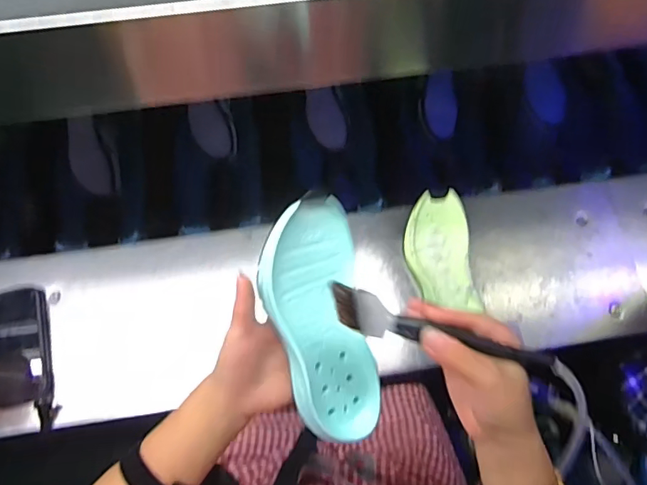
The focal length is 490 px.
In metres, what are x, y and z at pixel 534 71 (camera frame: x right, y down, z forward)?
(0.360, -0.292, 0.826)

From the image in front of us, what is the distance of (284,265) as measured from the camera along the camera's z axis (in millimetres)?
396

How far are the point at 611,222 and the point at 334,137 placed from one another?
0.459m

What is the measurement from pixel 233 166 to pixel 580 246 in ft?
1.844

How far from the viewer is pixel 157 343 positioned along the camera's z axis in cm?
72.0

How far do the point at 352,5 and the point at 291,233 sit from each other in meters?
0.471

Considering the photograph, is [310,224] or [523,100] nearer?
[310,224]

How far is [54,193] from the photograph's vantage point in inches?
32.17

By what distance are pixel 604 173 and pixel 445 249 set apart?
341mm

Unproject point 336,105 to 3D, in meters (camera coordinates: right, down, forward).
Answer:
(0.022, -0.229, 0.820)

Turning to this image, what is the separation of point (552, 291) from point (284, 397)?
456 mm

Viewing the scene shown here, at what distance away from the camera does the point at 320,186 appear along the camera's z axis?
2.800ft

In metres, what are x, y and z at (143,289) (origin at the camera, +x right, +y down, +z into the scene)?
(-0.263, 0.069, 0.731)

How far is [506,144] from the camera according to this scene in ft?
2.775

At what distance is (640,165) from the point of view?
0.844m

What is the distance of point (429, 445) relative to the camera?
62.1 cm

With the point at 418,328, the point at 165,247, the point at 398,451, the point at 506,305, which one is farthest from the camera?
the point at 165,247

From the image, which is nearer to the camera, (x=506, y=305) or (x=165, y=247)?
(x=506, y=305)

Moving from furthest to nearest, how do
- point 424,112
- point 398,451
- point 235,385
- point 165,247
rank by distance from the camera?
point 424,112 → point 165,247 → point 398,451 → point 235,385

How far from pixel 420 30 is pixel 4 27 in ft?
1.848

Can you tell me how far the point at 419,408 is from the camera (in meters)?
0.668

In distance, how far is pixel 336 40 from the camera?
29.20 inches

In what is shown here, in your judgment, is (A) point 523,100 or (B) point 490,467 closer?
(B) point 490,467
